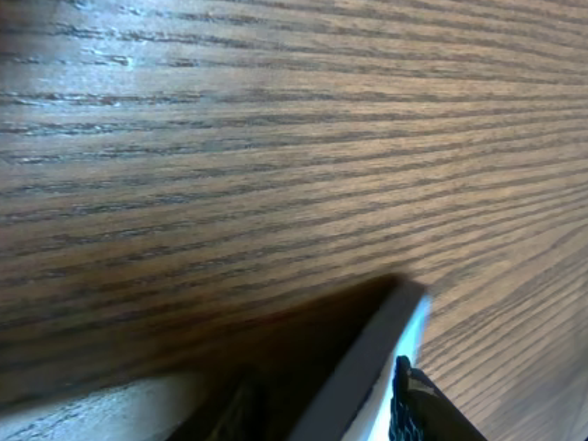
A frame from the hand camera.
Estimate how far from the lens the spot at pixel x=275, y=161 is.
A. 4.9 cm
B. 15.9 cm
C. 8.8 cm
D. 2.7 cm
C
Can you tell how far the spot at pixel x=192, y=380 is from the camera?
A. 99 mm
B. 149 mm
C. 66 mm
A
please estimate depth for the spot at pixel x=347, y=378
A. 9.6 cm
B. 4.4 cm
A
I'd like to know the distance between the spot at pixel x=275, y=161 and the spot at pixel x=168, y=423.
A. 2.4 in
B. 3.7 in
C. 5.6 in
A
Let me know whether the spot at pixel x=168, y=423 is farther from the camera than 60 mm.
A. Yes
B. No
A
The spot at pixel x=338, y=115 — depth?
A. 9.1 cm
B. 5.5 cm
A
